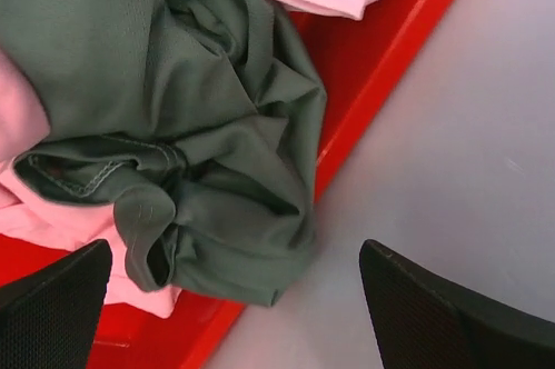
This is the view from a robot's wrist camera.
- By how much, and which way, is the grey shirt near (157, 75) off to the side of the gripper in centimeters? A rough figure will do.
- left: 3 cm
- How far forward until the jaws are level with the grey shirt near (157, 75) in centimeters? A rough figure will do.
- 5 cm
